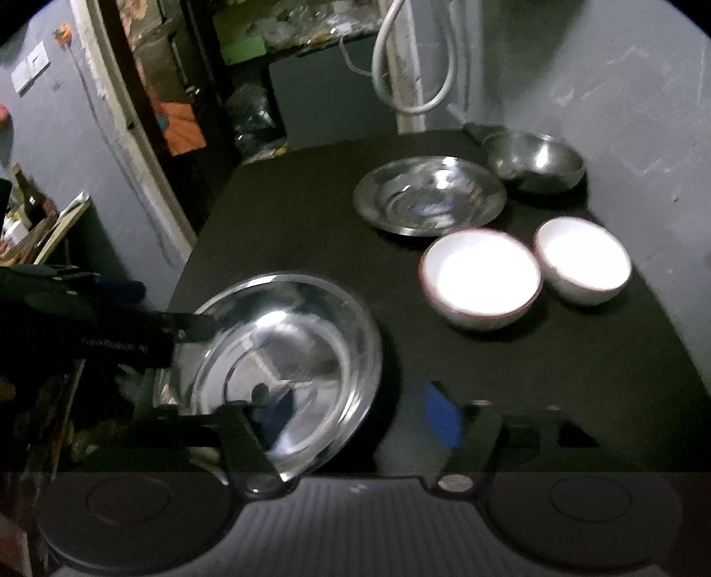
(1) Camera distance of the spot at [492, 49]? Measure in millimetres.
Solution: about 398 mm
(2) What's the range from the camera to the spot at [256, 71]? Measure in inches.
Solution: about 55.4 in
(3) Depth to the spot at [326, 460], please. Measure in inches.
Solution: about 5.9 in
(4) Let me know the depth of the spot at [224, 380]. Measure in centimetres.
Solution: about 21.0 cm
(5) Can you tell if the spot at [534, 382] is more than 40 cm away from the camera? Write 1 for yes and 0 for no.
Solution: 0
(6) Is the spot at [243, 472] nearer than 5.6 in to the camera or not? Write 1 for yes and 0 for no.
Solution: 1
